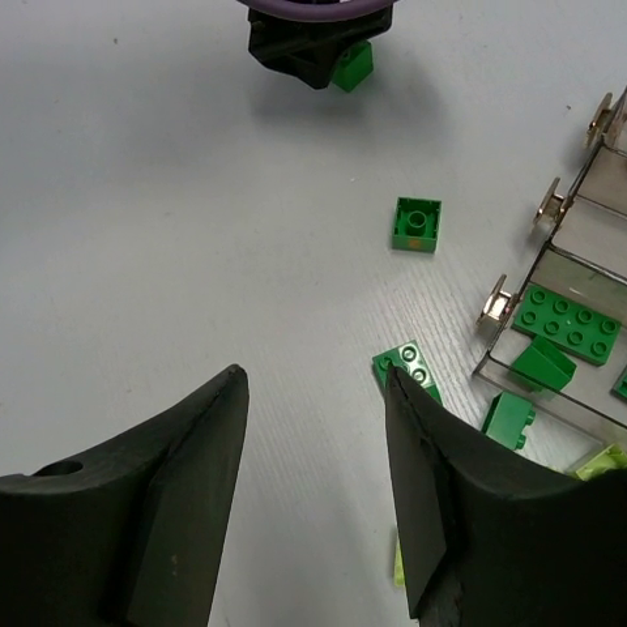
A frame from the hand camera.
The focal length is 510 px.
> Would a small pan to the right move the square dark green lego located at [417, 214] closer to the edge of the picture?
no
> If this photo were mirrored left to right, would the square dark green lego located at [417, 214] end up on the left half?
yes
